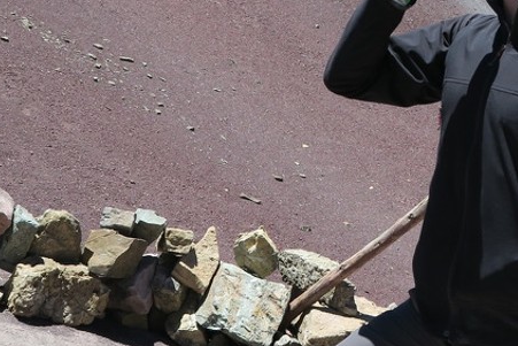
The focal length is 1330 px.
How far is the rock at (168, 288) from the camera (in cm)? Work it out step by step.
Opposite edges: (163, 260), (165, 316)
Actual size ~ 28.6 cm
Size in pixels = sqrt((165 - 163)**2 + (316 - 260)**2) = 56 px
Distance from the camera = focal length * actual size / size in pixels = 1330 * 28.6 / 56 = 679.2 cm
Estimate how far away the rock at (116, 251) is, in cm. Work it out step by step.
Opposite edges: (84, 249), (146, 249)
Actual size ~ 30.8 cm
Size in pixels = 146 - 84 = 62 px
Distance from the camera = focal length * actual size / size in pixels = 1330 * 30.8 / 62 = 660.7 cm
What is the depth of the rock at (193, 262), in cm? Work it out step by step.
Opposite edges: (215, 228), (182, 285)
Actual size ~ 33.5 cm
Size in pixels = sqrt((215 - 182)**2 + (285 - 228)**2) = 66 px
Distance from the camera = focal length * actual size / size in pixels = 1330 * 33.5 / 66 = 675.1 cm
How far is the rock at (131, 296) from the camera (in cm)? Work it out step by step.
Opposite edges: (150, 253), (137, 329)
Actual size ~ 37.8 cm
Size in pixels = sqrt((150 - 137)**2 + (329 - 253)**2) = 77 px
Distance from the camera = focal length * actual size / size in pixels = 1330 * 37.8 / 77 = 652.9 cm
